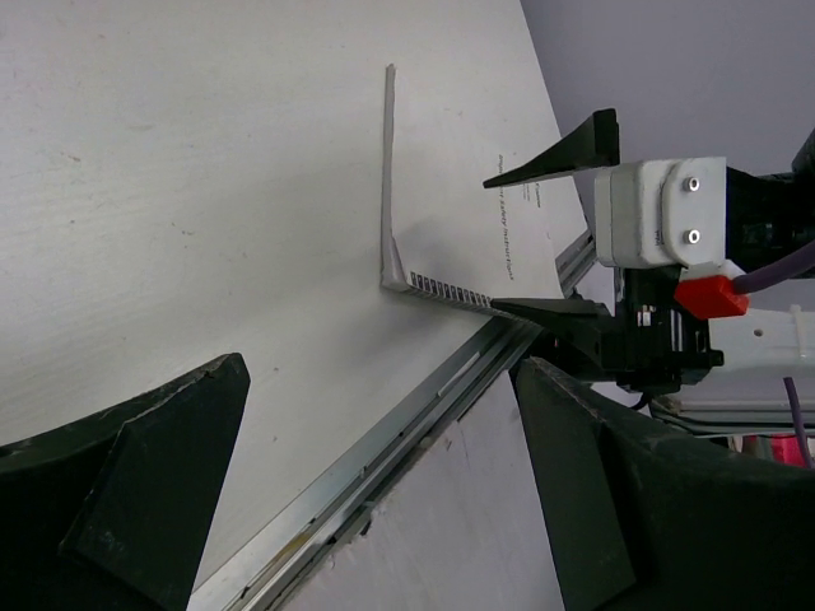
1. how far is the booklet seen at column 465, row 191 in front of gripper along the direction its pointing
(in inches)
About 11.1 in along the axis.
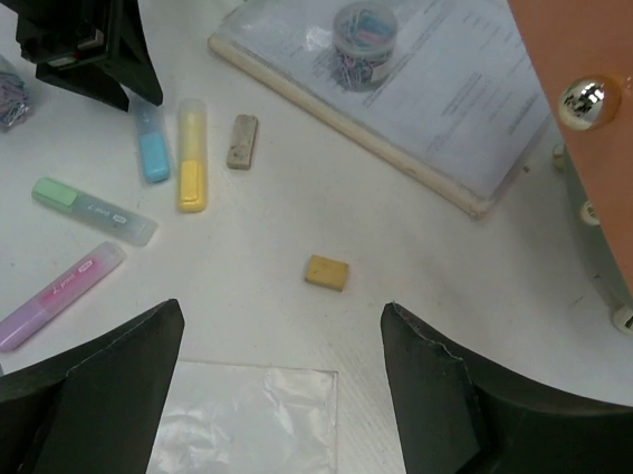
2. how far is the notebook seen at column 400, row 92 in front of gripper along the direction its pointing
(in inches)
About 12.7 in along the axis.
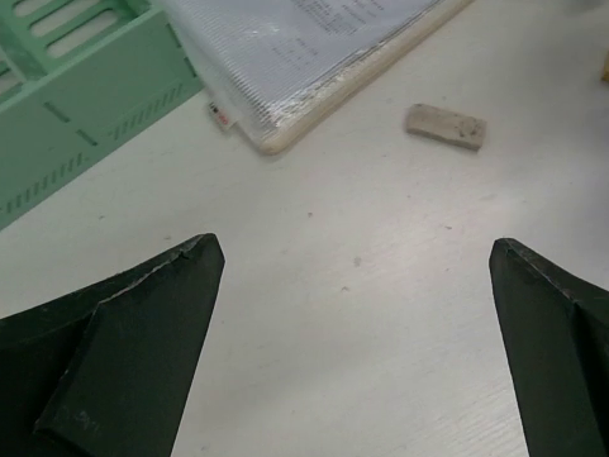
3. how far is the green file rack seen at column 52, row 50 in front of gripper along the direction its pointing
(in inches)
About 9.0 in along the axis.
